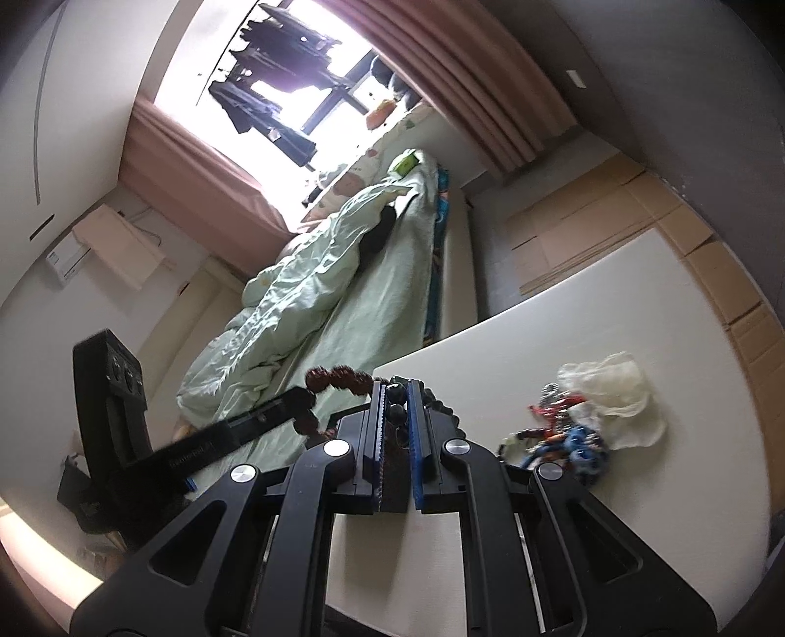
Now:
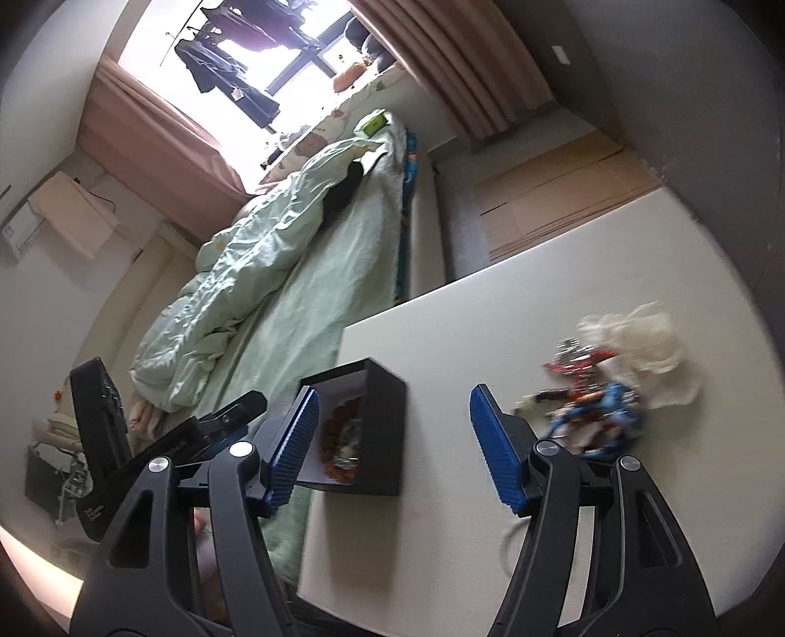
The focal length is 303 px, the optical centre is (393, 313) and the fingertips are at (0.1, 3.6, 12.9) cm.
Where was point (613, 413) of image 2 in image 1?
[572, 453]
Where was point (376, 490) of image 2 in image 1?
[389, 508]
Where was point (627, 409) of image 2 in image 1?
[583, 450]
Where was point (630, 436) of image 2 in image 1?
[590, 473]
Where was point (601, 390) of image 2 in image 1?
[567, 432]
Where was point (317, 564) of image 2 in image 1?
[335, 568]
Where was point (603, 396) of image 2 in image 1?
[566, 437]
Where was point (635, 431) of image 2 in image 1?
[593, 469]
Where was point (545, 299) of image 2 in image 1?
[536, 348]
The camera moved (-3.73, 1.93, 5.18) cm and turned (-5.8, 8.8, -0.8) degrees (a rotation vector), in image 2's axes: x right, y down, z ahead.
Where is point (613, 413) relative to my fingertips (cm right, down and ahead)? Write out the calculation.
Match in image 1: (572, 453)
Lens distortion: too large to triangulate
Depth by eye: about 13.4 cm
Right of the camera: about 12.8 cm
Down from the camera: about 5.8 cm
From the fingertips = (right, down, depth) - fingertips = (12.8, 5.8, 13.4) - (0.1, 3.6, 12.9) = (12.7, 2.2, 0.5) cm
Is that point where the fingertips would close? no
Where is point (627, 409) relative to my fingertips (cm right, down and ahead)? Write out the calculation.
Match in image 1: (583, 450)
Lens distortion: too large to triangulate
Depth by eye: about 13.0 cm
Right of the camera: about 13.6 cm
Down from the camera: about 5.6 cm
From the fingertips = (right, down, depth) - fingertips = (13.6, 5.6, 13.0) - (0.1, 3.6, 12.9) = (13.5, 2.0, 0.1) cm
Is that point where the fingertips would close? no
